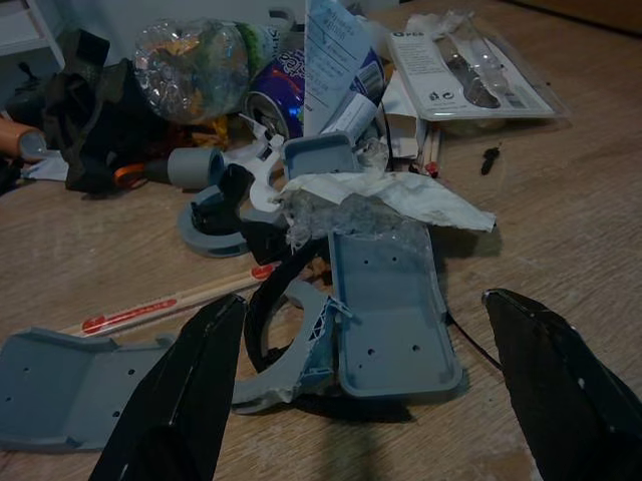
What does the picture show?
A wooden table cluttered with grey plastic parts, a drink can, packaging and other odds and ends, seen between two dark gripper fingers.

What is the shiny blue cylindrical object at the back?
A drink can

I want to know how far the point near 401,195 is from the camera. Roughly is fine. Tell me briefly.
It's 21 centimetres away.

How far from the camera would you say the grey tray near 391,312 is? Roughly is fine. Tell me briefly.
I'd estimate 19 centimetres.

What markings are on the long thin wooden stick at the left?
Red markings with pale lettering

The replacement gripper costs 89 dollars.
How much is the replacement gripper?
89 dollars

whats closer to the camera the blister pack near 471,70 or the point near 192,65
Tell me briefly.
Should be the point near 192,65.

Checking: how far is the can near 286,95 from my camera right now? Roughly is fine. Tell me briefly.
29 centimetres.

